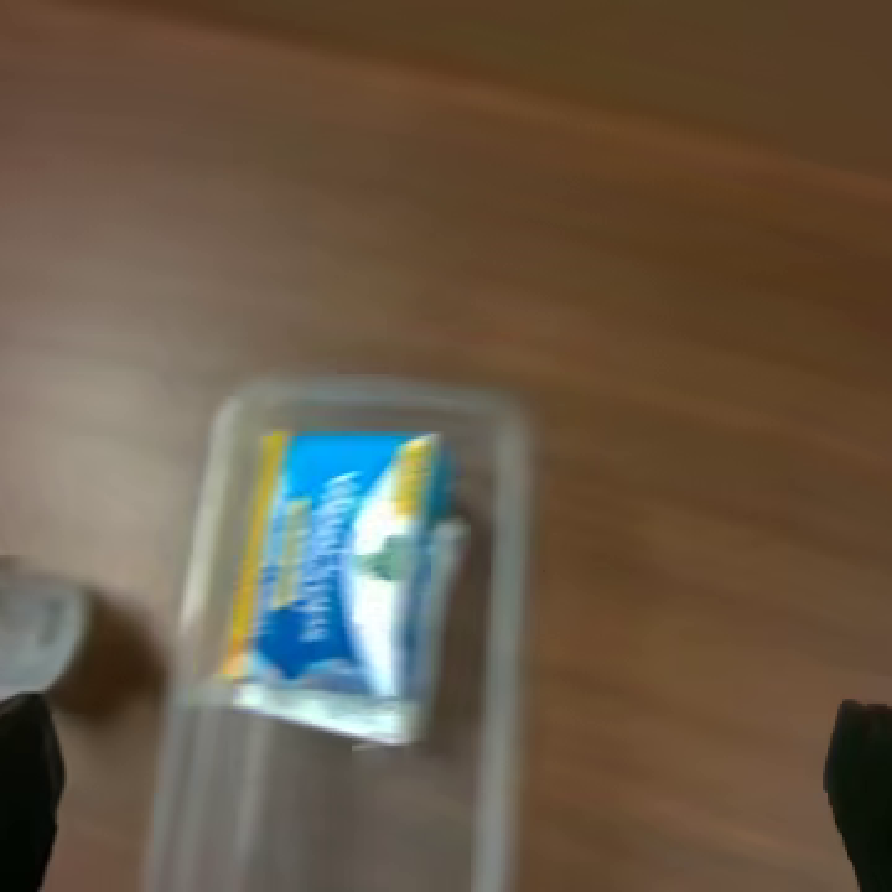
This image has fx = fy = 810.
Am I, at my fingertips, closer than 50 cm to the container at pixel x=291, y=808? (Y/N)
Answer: Y.
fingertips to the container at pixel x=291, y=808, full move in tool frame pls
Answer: 8.5 cm left, 25.3 cm down, 20.8 cm forward.
